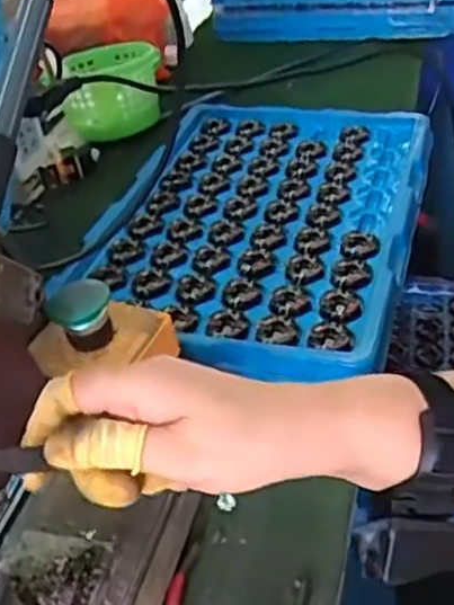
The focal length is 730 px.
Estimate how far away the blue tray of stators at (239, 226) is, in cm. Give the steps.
Endpoints: (51, 282), (404, 279)
Physical span ≈ 32.2 cm
Span in pixels = √((404 - 51)² + (282 - 279)²) = 353 px
Distance = focal length · physical span / span in pixels = 730 · 32.2 / 353 = 66.6 cm
